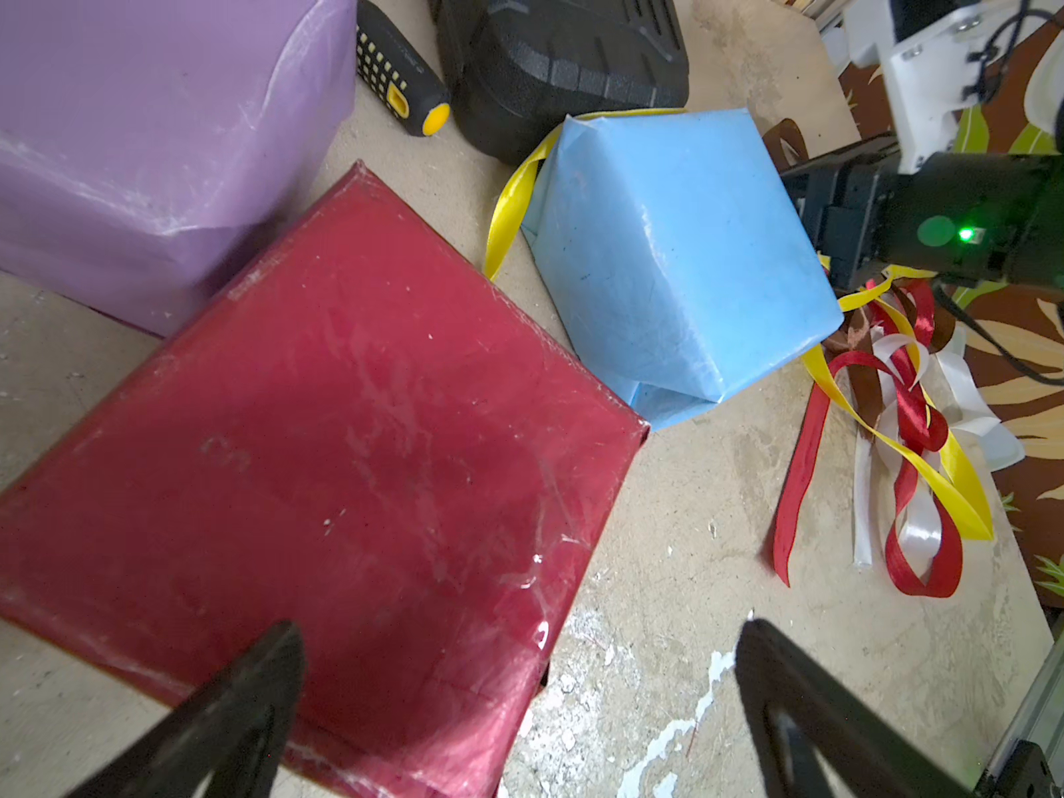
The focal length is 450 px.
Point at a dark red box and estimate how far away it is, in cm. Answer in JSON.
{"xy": [340, 448], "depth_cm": 12.0}
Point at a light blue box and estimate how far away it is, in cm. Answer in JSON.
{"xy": [673, 255], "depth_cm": 19.8}
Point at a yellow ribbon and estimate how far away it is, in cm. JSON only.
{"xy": [507, 207], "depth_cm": 23.3}
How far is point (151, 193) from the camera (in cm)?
11.1
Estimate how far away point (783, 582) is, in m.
0.295
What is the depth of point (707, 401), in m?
0.205
